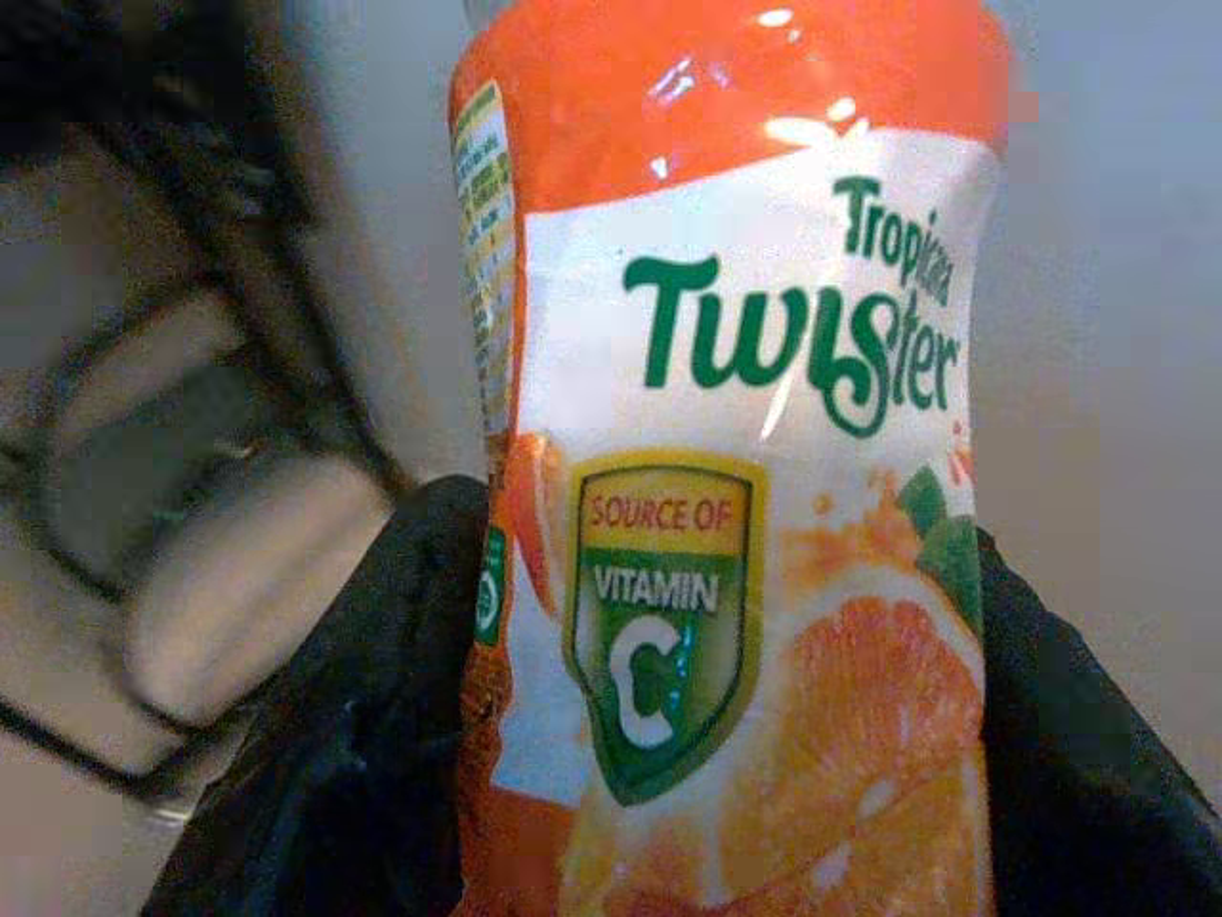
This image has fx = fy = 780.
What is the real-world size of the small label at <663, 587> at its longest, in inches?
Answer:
1.0 inches
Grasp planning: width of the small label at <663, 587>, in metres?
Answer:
0.015 metres
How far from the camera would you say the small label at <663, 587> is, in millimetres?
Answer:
60 millimetres
